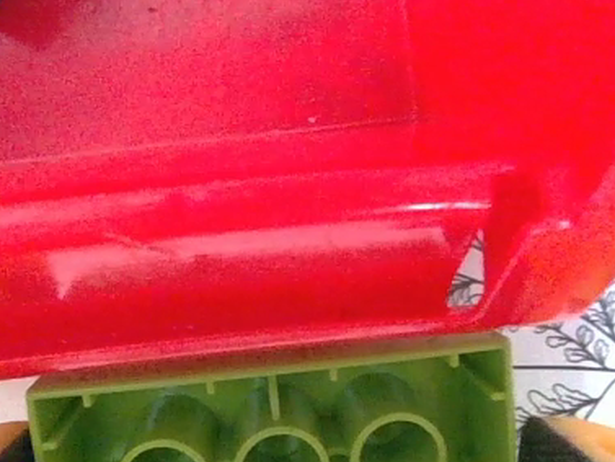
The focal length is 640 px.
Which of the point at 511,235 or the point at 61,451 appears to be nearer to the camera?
the point at 511,235

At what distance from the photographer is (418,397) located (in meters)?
0.095

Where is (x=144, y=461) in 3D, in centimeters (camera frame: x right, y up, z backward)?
(-2.3, -3.2, -8.8)

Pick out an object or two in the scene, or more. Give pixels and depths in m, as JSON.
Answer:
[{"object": "red bin", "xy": [237, 69], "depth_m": 0.098}]

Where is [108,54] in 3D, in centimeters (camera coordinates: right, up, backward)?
(-3.1, 2.7, -9.5)

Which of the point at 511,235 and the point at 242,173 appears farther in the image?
the point at 242,173

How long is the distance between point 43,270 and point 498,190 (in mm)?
43

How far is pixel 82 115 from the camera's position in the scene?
0.096 metres

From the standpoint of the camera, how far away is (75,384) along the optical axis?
0.264 feet

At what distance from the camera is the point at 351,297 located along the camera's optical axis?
0.069 m

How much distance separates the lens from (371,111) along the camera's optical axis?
0.329 feet

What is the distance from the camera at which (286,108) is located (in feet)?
0.325

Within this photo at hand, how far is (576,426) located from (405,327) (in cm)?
3.2

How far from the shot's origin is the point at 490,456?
0.091 metres

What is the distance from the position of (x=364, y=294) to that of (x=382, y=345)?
18mm

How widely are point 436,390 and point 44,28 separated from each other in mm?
80

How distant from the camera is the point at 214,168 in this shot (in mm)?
98
